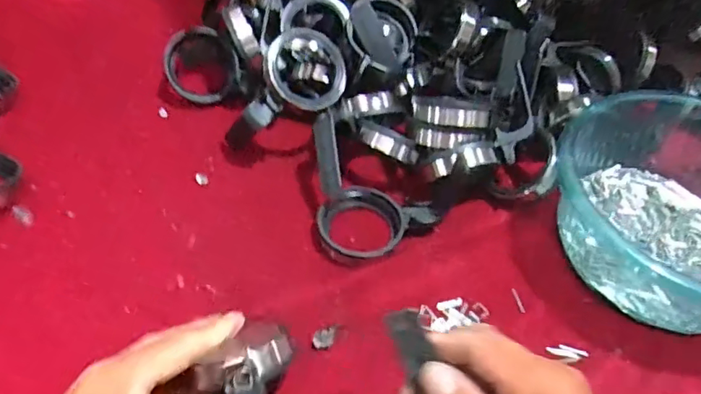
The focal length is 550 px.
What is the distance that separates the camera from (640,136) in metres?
0.516

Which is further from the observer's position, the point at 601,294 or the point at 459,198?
the point at 459,198

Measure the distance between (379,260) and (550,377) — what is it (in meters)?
0.213

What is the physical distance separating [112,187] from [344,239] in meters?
0.218

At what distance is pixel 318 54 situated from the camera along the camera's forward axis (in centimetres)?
54.0

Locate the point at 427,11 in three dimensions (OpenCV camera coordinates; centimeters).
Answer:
(8.3, -20.0, 59.3)

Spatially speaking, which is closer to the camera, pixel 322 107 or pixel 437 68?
pixel 322 107

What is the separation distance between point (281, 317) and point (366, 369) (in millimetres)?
77

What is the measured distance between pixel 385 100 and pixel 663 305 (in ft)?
0.925

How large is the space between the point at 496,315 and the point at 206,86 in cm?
37.4

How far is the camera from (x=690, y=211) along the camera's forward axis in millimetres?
512

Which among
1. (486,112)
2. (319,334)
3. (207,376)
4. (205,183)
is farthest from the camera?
(205,183)

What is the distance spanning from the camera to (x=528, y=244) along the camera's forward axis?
1.565 ft

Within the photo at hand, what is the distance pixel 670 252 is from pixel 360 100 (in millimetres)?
299

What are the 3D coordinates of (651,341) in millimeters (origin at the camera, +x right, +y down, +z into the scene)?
(230, 111, 420)

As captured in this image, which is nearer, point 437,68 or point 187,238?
point 187,238

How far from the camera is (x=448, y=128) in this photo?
472 millimetres

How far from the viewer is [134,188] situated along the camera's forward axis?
50.4 cm

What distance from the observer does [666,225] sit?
49.8cm

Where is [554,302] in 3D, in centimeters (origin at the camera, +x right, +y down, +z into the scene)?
(16.3, 8.5, 43.9)

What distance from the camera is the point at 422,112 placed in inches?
18.61

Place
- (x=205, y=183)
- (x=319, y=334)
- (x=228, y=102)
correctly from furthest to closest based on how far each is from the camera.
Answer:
1. (x=228, y=102)
2. (x=205, y=183)
3. (x=319, y=334)

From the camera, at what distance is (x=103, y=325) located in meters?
0.424
